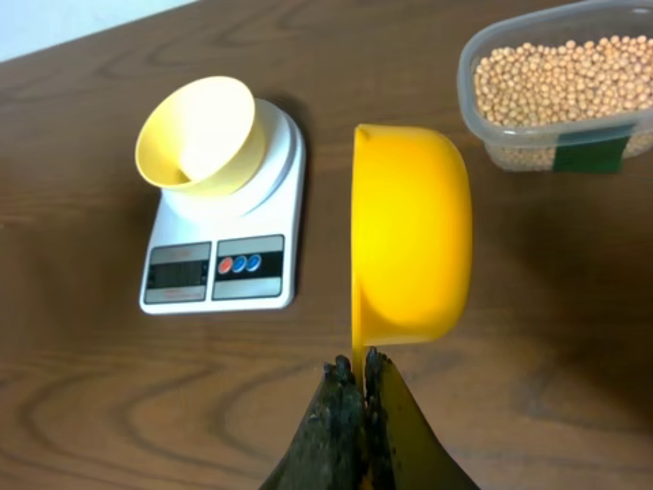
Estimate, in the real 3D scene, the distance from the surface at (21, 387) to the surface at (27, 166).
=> 31.6 cm
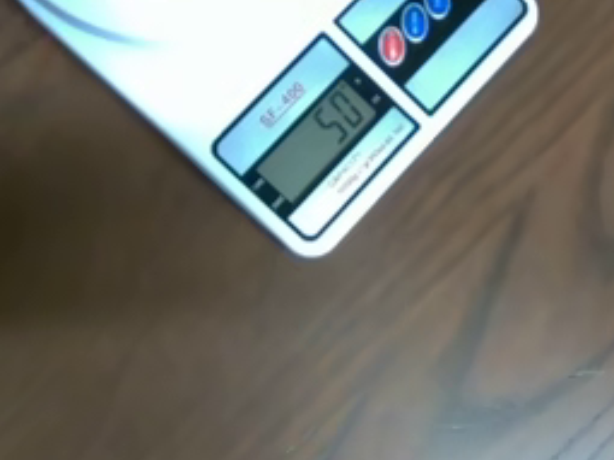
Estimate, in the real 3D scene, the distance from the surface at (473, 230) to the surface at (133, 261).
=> 14.2 cm
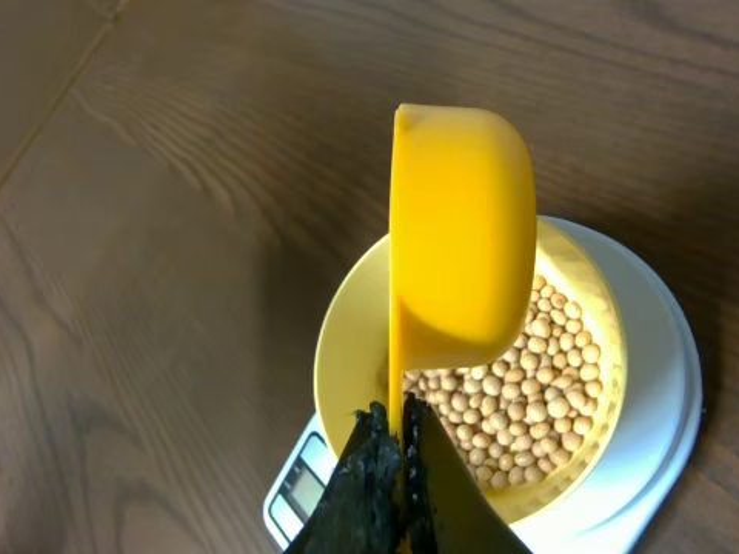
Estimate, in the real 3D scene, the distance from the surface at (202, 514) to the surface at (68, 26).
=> 72.7 cm
